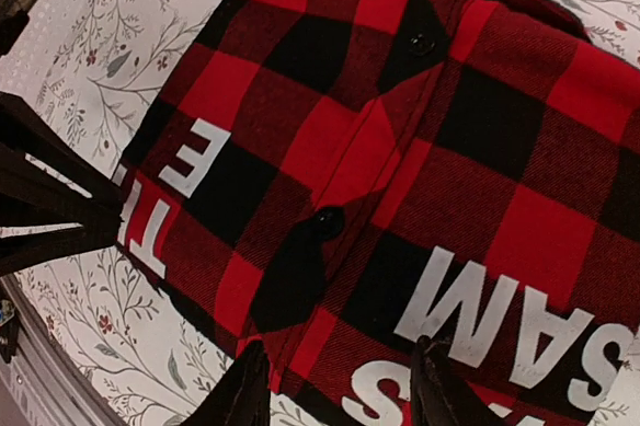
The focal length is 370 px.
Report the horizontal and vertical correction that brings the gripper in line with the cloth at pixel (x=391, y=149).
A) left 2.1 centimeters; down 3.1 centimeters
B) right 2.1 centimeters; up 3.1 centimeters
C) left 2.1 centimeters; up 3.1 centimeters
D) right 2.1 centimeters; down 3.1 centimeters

B

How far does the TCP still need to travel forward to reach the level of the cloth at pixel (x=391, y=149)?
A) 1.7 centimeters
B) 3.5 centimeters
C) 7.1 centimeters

C

